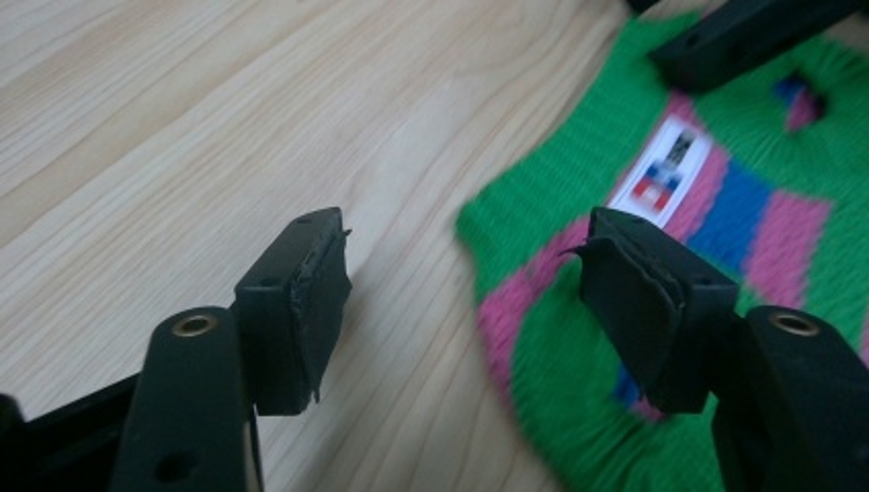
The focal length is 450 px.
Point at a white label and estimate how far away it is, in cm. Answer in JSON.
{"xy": [656, 185], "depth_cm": 12.2}
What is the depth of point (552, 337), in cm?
10.6
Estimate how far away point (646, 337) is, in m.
0.07
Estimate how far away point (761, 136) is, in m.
0.13
